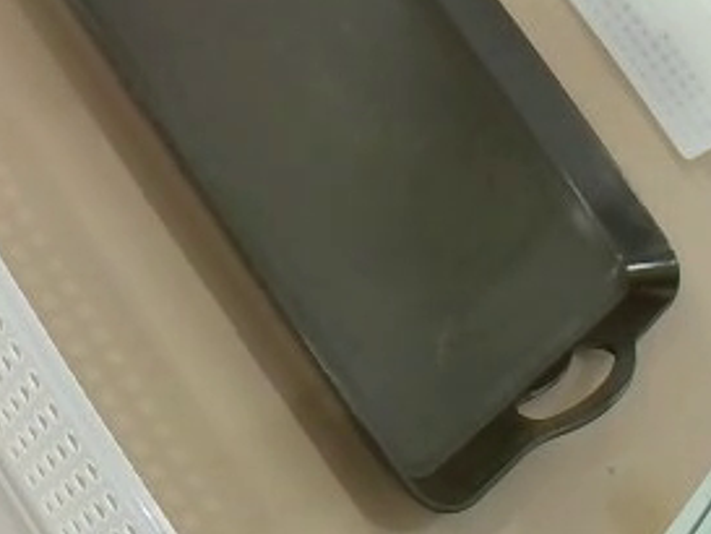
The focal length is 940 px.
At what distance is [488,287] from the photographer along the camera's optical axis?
517mm

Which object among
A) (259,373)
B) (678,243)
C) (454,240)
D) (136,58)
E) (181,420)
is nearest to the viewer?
(181,420)

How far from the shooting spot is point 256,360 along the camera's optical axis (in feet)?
1.37

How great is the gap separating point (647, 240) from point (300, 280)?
25.6 centimetres

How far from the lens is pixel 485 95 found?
0.59m

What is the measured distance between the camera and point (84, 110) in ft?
1.39

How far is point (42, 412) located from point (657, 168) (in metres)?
0.52

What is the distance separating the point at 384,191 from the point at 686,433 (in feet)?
0.82

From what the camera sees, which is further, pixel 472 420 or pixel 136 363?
pixel 472 420

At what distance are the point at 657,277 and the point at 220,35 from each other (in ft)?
1.01

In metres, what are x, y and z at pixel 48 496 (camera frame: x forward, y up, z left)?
(0.320, -0.082, 0.111)

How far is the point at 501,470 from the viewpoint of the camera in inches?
17.12

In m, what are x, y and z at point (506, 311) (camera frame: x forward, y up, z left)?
(0.516, -0.024, -0.083)

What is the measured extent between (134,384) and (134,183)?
9.7 centimetres

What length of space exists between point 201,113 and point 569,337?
0.24 m

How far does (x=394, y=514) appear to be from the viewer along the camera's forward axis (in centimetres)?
42.4

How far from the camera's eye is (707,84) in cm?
65.9

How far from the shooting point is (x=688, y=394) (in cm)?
58.6

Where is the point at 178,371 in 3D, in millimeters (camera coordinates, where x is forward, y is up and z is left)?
(396, -44, 75)

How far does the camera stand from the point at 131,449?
369mm

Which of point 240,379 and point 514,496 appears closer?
point 240,379

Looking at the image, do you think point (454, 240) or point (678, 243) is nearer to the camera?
point (454, 240)

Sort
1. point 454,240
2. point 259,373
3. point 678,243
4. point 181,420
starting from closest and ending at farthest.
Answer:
1. point 181,420
2. point 259,373
3. point 454,240
4. point 678,243
